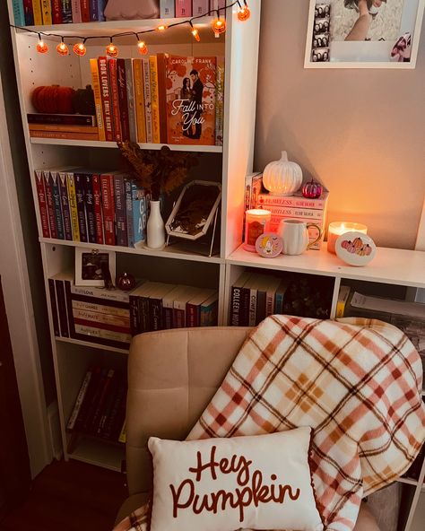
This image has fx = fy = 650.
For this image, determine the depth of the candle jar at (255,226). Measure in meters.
approx. 1.66 m
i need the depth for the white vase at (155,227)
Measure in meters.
approx. 1.69 m
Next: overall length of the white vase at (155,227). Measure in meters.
approx. 0.12 m
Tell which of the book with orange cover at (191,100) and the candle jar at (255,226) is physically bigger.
the book with orange cover
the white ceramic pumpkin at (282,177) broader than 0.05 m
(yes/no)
yes
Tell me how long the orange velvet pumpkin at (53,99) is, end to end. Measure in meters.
approx. 0.10 m
